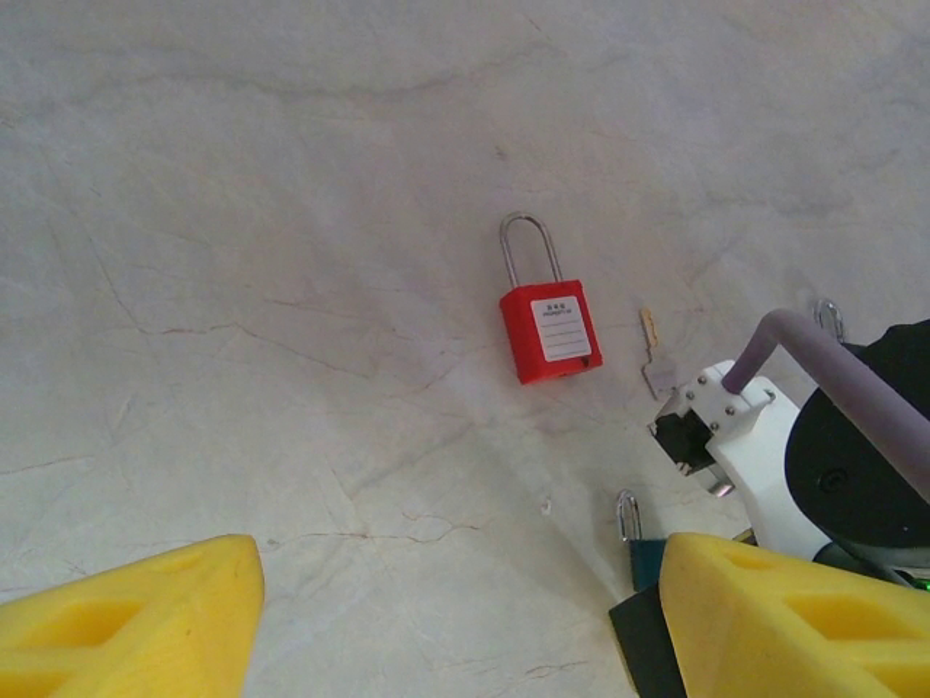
Operator: To push the loose key seen at (657, 364) away from the gripper, which side of it should your hand go on, left or right, as seen from the camera?
Robot: left
Operator: Swinging the camera right or left: which one points it more at the loose key seen at (657, 364)?
Robot: right
